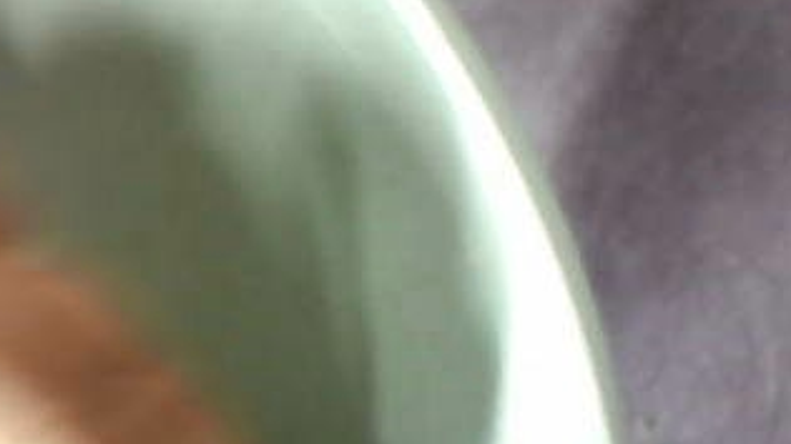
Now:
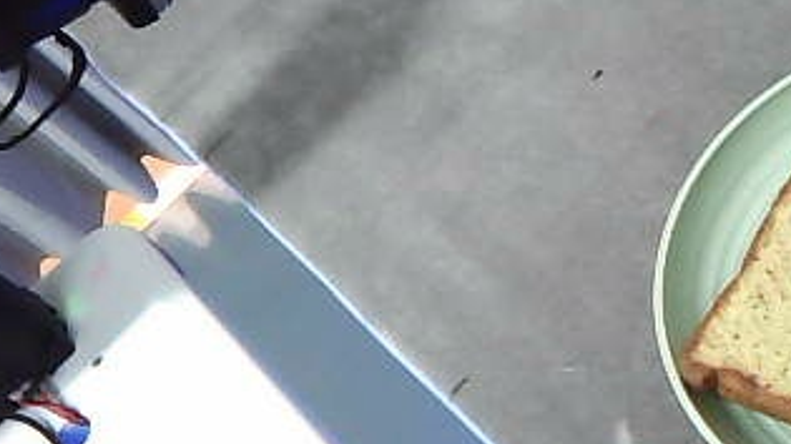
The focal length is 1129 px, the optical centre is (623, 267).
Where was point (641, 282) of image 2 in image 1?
hidden
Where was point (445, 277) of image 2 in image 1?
hidden
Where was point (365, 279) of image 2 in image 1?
hidden
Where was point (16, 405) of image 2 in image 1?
out of view
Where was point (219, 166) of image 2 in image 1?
out of view
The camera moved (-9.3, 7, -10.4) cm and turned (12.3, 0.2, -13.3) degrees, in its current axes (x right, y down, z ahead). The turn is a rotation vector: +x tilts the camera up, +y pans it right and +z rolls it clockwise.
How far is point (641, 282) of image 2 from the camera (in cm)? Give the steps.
Same point in image 1: hidden, so can't triangulate
Depth by eye ≈ 44.6 cm
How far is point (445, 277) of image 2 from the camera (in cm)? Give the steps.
Same point in image 1: hidden, so can't triangulate
Depth by eye ≈ 48.0 cm
